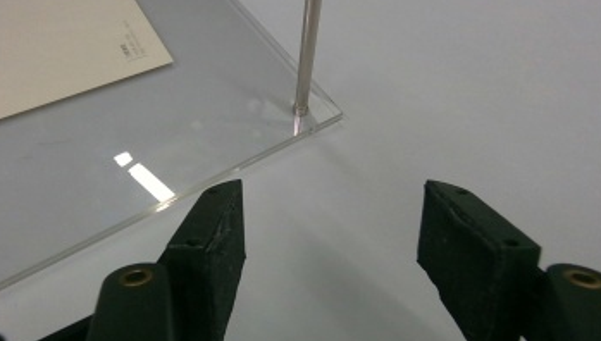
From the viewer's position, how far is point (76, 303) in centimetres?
12.7

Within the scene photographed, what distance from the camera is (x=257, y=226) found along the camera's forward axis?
0.487 ft

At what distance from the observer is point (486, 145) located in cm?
18.2

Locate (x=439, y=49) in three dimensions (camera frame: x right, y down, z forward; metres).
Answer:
(0.081, -0.070, 0.219)

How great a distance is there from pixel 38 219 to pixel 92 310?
0.044 metres

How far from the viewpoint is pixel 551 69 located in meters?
0.218

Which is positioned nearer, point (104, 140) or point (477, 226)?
point (477, 226)

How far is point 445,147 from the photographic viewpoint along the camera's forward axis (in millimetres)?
179

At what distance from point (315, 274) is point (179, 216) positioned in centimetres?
5.8

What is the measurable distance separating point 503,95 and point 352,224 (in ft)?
0.392

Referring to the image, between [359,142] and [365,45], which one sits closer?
[359,142]

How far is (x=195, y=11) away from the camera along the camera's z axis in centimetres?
21.8

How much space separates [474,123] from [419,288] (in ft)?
0.311

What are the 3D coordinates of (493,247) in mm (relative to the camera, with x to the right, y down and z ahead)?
(35, 14, 68)

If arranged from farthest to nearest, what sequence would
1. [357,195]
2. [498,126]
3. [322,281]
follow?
[498,126]
[357,195]
[322,281]

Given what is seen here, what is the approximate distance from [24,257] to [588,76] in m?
0.294

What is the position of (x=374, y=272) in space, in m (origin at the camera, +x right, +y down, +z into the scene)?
(0.028, 0.039, 0.142)

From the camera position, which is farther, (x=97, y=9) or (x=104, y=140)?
(x=97, y=9)

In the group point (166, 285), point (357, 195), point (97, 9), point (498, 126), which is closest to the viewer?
point (166, 285)

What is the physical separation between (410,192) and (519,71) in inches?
4.49

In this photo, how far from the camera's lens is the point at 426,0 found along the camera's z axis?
0.804ft

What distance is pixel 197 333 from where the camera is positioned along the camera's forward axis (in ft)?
0.233

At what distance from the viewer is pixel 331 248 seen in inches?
5.74
